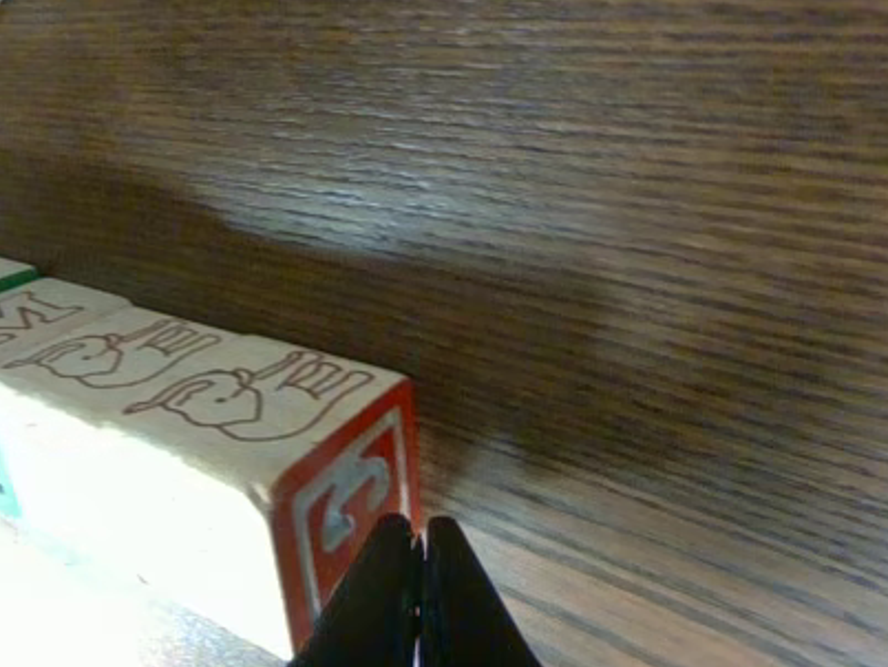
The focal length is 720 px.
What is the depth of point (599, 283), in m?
0.081
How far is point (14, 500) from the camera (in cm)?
11.6
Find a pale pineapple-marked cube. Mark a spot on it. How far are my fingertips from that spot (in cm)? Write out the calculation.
Where the fingertips would meet: pixel (411, 550), depth ≈ 9.5 cm
Pale pineapple-marked cube: pixel (210, 464), depth ≈ 8.4 cm
Forward = object depth − fingertip depth = 8.4 − 9.5 = -1.1 cm
Right of the fingertips ≈ -2.3 cm
Down from the fingertips ≈ -1.4 cm
Total distance = √(forward² + right² + down²) = √((-1.1)² + (-2.3)² + (-1.4)²) = 2.9 cm
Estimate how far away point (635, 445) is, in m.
0.086
